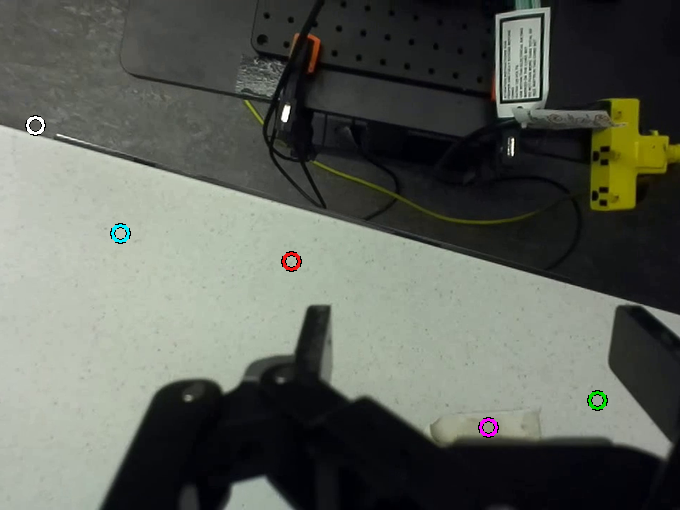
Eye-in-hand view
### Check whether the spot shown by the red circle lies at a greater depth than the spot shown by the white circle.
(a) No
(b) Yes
a

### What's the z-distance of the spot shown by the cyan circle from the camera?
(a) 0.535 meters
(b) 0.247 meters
a

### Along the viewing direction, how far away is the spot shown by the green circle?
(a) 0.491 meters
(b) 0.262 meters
a

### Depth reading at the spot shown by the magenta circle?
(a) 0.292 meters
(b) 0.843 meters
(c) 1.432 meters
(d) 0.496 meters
d

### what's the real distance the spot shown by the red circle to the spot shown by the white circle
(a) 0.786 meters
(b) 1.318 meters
b

